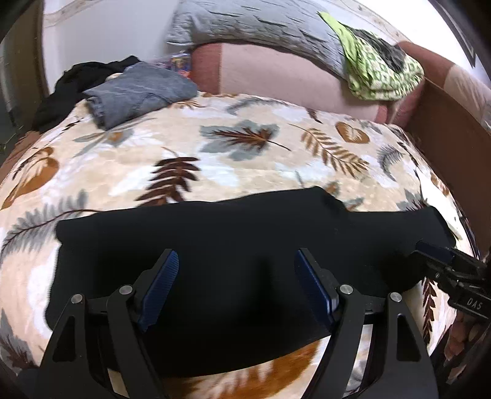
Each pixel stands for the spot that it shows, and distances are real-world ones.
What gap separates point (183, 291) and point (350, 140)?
18.32 inches

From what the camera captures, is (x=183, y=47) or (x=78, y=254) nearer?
(x=78, y=254)

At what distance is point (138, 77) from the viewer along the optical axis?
1.177 feet

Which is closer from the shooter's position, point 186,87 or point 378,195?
point 378,195

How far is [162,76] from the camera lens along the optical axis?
14.67 inches

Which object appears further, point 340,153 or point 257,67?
point 257,67

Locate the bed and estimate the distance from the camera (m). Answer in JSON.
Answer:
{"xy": [245, 153], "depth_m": 0.277}

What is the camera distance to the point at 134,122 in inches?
12.04

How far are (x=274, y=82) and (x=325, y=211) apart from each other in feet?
1.59

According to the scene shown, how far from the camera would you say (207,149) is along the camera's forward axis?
0.903 ft

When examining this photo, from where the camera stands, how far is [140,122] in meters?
0.30

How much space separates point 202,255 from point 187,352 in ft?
0.24

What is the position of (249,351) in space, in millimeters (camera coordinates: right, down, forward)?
(9, 99, 95)

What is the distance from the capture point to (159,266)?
91 mm

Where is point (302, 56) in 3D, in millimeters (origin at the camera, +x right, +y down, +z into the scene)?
(215, -464, 453)

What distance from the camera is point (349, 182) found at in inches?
10.58

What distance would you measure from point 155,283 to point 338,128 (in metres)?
0.52

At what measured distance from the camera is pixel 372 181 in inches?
10.41
